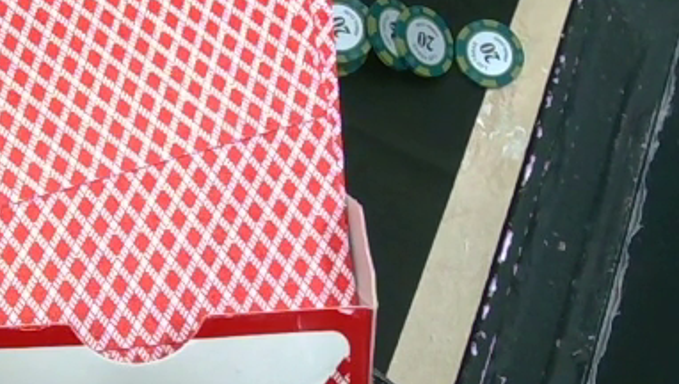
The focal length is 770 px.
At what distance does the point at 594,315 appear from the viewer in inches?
16.67

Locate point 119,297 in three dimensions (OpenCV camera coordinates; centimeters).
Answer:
(-3.1, 1.5, 10.2)

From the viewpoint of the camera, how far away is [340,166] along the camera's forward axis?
0.386 feet

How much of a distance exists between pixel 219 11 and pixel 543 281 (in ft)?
1.100

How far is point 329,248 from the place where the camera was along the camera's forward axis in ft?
0.372

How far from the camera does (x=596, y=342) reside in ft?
1.375

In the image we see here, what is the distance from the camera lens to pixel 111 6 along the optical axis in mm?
114

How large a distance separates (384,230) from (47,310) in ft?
1.038

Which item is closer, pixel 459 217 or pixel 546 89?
pixel 459 217

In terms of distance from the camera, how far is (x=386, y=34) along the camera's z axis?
42.1 centimetres

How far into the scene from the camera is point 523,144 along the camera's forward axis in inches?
17.43

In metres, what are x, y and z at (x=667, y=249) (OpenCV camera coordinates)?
(0.171, 0.032, 0.443)

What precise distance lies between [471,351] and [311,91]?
1.010ft

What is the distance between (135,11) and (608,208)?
14.65 inches

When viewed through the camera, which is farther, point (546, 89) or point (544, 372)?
point (546, 89)

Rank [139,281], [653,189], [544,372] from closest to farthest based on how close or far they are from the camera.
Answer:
1. [139,281]
2. [544,372]
3. [653,189]

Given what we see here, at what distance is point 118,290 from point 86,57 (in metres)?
0.036

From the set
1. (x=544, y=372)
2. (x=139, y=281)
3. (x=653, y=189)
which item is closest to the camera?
(x=139, y=281)

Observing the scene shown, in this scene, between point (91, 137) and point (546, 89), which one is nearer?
point (91, 137)

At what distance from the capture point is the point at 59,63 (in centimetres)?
10.9

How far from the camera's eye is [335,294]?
11.1cm

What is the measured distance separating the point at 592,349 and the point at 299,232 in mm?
342

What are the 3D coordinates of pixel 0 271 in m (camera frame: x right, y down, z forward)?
(-0.047, 0.011, 0.099)
